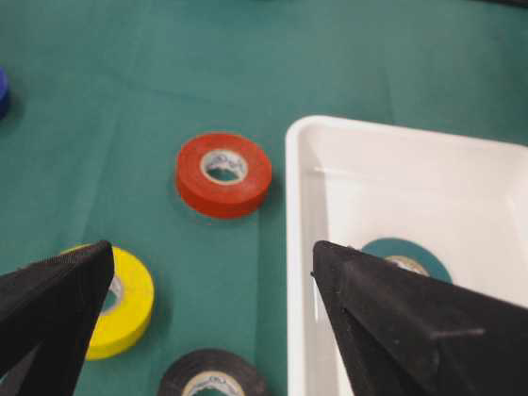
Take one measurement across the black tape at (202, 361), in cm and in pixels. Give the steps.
Actual size: about 6.3 cm
Edges: (158, 391), (267, 391)
Apparent size = 267 - 158 = 109 px
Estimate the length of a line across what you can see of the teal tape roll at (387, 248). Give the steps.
Actual size: about 5.3 cm
Edges: (372, 241), (445, 267)
Apparent size = sqrt((445 - 372)^2 + (267 - 241)^2) = 77 px
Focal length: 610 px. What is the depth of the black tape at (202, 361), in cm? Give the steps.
Depth = focal length * actual size / apparent size = 610 * 6.3 / 109 = 35.3 cm
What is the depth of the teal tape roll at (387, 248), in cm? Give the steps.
Depth = focal length * actual size / apparent size = 610 * 5.3 / 77 = 42.0 cm
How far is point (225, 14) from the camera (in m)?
0.608
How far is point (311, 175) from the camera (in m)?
0.485
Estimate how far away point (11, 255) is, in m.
0.403
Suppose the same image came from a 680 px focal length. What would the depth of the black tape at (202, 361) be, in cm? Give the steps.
Depth = focal length * actual size / apparent size = 680 * 6.3 / 109 = 39.3 cm
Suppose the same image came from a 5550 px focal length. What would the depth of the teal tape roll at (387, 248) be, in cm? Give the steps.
Depth = focal length * actual size / apparent size = 5550 * 5.3 / 77 = 382.0 cm
